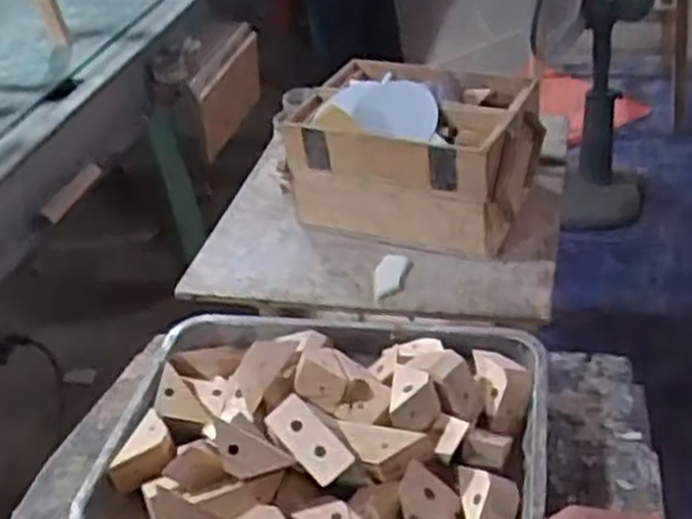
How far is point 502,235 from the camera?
120.9 cm

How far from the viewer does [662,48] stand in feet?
8.539

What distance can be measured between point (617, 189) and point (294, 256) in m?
1.287

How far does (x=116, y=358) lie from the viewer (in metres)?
2.052

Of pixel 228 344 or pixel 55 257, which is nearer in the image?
pixel 228 344

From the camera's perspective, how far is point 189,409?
810 mm

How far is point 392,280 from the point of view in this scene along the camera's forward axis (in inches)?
45.53

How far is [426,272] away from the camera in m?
1.199

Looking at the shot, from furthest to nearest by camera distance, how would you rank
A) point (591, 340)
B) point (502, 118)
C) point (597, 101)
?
point (597, 101) → point (591, 340) → point (502, 118)

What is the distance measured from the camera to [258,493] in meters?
0.718

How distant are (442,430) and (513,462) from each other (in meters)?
0.089

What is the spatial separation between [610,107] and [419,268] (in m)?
1.635

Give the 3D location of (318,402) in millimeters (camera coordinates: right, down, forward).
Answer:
(-25, 130, 778)

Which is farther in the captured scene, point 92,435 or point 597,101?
point 597,101

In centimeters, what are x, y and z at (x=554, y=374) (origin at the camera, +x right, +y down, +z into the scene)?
(21.0, 11.6, 84.9)

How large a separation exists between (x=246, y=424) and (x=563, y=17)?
1982 mm

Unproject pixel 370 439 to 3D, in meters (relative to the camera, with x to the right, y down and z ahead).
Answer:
(0.021, 0.151, 0.713)

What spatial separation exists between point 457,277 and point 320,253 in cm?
21.2

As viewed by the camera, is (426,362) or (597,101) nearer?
(426,362)

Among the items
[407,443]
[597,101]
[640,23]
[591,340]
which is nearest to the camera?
[407,443]

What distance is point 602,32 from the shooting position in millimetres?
2479

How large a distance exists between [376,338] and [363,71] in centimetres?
57.4

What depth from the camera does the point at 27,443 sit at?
194.2cm
